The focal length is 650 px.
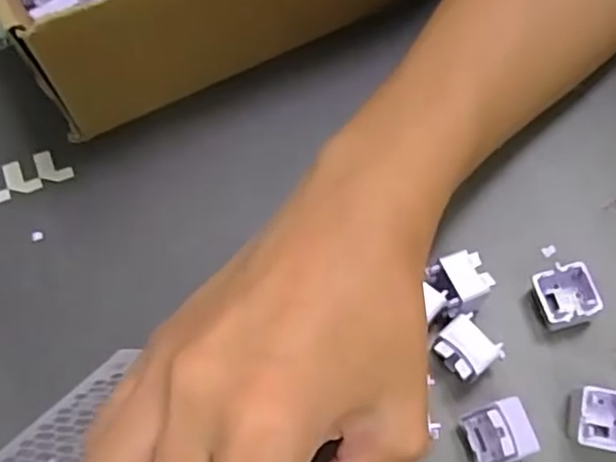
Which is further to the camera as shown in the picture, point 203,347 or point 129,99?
point 129,99

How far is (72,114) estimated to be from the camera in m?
0.272

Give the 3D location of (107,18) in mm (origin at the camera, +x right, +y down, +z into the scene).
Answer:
(-73, -77, 236)

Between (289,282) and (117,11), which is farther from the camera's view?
(117,11)

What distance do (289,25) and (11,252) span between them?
15.4 cm

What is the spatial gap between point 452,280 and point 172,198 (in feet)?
0.400

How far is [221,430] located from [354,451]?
51 mm

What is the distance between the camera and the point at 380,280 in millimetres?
193

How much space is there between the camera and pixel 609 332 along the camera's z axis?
0.248m

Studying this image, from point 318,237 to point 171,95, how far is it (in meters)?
0.130

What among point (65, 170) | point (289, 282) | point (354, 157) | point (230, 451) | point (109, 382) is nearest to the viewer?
point (230, 451)

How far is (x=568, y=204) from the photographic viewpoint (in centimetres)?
27.5

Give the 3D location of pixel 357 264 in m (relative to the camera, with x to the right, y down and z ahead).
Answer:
(0.015, 0.010, 0.192)

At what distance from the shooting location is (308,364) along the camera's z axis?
16.9 centimetres

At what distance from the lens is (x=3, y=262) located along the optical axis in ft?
0.866

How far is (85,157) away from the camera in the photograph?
0.283 m

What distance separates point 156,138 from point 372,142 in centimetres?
11.4

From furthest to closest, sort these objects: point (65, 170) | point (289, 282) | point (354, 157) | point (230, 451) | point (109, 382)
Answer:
point (65, 170) > point (109, 382) > point (354, 157) > point (289, 282) > point (230, 451)

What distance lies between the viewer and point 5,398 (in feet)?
0.794

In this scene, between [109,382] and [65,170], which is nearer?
[109,382]

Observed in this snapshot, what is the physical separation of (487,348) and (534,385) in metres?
0.029

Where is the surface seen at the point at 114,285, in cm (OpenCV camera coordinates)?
(-7.8, 2.2, 26.1)

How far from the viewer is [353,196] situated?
0.206 m
